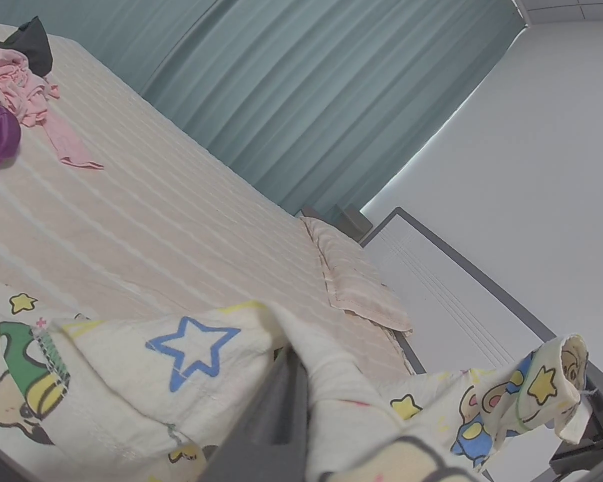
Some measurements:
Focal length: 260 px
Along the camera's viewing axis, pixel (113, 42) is 0.99 m out.
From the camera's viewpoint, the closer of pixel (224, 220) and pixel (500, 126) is pixel (224, 220).
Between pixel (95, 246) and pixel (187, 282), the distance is 0.17 m.
